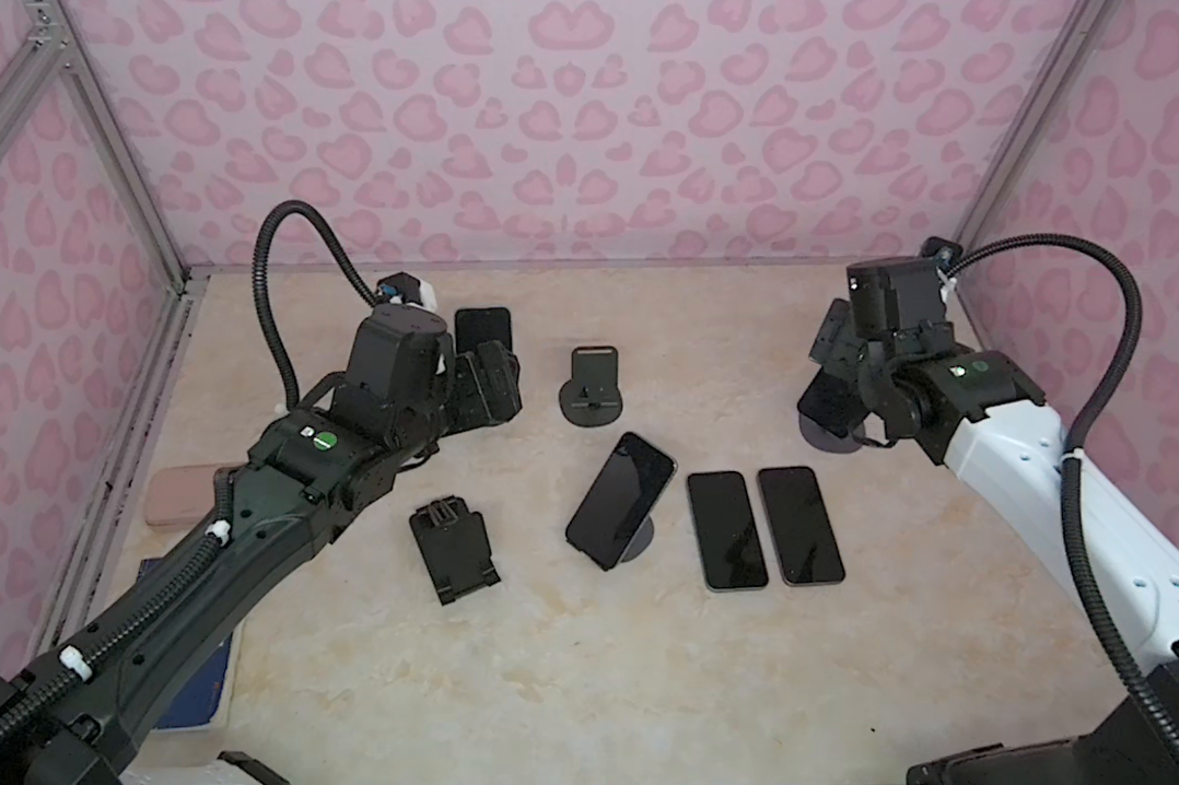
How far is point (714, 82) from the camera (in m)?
1.043
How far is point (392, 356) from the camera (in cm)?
56.9
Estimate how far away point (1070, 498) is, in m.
0.484
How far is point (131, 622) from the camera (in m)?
0.445
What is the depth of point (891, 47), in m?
1.005
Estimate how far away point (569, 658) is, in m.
0.867
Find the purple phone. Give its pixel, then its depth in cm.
(725, 526), 95.2 cm
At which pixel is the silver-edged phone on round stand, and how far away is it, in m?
(802, 537), 0.947 m
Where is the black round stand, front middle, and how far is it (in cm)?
(643, 545), 94.6 cm
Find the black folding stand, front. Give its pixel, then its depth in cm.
(452, 538), 86.5 cm
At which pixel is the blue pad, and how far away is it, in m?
(211, 694), 0.820 m
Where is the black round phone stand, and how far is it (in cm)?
(590, 400), 102.3 cm
